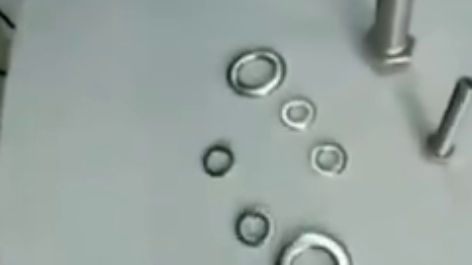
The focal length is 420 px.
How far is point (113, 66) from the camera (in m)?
0.264
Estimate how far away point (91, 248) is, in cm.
20.5
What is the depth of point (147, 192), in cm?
21.8
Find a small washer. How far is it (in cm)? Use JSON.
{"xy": [265, 54], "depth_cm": 25.4}
